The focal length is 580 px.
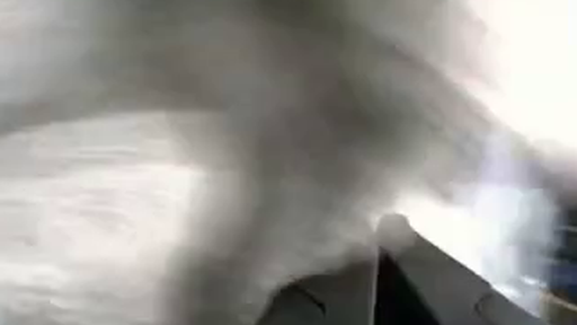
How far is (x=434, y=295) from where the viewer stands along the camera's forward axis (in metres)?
0.07

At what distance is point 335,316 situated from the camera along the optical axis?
0.220 ft

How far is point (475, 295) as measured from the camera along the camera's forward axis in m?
0.07

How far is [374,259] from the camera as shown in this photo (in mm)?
85

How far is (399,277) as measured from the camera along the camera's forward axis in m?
0.08
